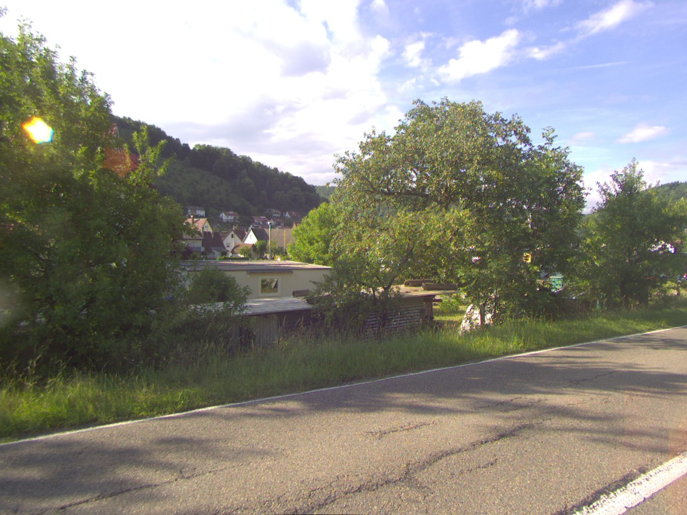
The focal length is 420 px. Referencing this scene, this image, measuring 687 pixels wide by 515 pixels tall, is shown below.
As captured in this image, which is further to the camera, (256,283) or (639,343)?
(256,283)

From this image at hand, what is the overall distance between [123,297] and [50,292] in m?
0.88

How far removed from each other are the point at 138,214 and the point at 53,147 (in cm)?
133

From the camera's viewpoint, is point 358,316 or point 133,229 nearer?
point 133,229

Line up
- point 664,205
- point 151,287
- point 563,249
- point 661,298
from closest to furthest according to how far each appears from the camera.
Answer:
point 151,287, point 563,249, point 664,205, point 661,298

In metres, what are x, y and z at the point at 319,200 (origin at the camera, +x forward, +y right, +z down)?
(45.68, -2.67, -5.90)

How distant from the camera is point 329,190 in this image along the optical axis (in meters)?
13.2

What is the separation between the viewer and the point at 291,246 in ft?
142

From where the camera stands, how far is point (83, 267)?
17.8 ft

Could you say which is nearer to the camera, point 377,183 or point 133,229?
point 133,229

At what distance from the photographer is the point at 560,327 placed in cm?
920

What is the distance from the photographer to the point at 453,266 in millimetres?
14692

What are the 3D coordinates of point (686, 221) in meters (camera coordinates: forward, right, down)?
(15.84, 12.23, -1.25)

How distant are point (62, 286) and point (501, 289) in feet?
33.0

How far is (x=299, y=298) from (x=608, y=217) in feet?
44.8

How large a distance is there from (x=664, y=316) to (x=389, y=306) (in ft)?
25.8

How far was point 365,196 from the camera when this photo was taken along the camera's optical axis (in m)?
14.3

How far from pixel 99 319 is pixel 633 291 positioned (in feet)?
56.7

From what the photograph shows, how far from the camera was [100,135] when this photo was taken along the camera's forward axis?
5718 mm

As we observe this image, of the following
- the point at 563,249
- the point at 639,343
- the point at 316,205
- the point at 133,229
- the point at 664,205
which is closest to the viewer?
the point at 133,229

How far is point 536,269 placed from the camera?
11.6 m

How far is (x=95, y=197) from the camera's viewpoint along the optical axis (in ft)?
18.9

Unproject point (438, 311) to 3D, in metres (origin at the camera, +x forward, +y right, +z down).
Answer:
(20.87, 4.58, 2.52)
